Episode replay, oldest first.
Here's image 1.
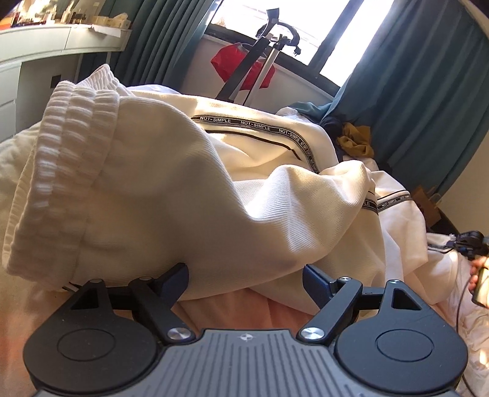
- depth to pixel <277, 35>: 889 mm
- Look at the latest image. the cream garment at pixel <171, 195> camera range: 118 mm
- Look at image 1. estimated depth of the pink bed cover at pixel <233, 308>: 174 mm
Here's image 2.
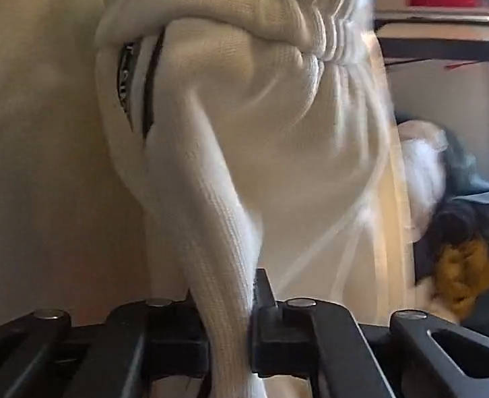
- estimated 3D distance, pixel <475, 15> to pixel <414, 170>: 445 mm
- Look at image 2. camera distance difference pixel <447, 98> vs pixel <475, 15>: 377 mm
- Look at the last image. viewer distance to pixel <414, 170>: 1223 mm
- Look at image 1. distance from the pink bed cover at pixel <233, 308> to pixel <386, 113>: 1634 mm
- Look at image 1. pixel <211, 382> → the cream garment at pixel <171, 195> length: 96 mm
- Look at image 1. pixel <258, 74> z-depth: 1039 mm
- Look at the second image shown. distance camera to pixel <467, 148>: 1571 mm
